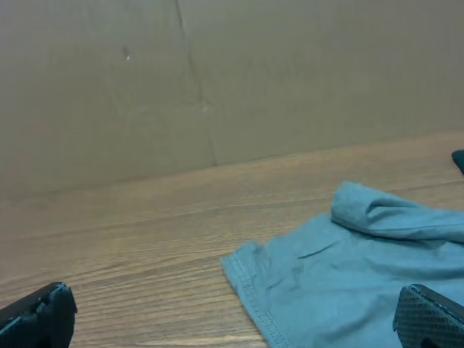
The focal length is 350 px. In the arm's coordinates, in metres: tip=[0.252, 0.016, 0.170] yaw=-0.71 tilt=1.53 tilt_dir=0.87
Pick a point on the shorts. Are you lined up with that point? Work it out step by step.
Shorts: pixel (409, 272)
Where the gripper would land, going straight down: below the image
Offset right in the image ~ 0.129 m
Offset up in the image ~ 0.181 m
Image right, in the arm's axes = (cos(yaw), sin(yaw)) = (cos(-0.71), sin(-0.71)) = (0.758, -0.652)
Image up, in the arm's axes = (-sin(yaw), cos(yaw)) = (0.652, 0.758)
Move = offset right * image right + offset up * image up = 0.129 * (0.758, -0.652) + 0.181 * (0.652, 0.758) = (0.216, 0.053) m
New position = tip + move = (0.252, 0.016) + (0.216, 0.053) = (0.468, 0.069) m
Distance to move = sqrt(0.216**2 + 0.053**2) = 0.222 m
Lined up (within 0.02 m)? 0.222 >= 0.02, so no
